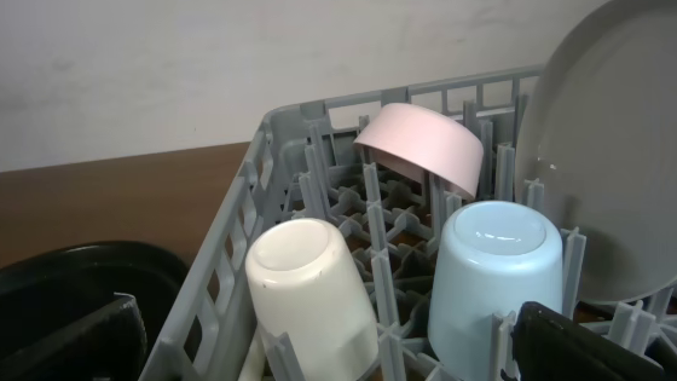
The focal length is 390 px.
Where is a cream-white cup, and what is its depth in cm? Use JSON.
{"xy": [306, 287], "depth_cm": 20.1}
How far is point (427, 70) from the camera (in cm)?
58.1
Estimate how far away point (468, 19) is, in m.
0.540
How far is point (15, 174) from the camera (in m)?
0.734
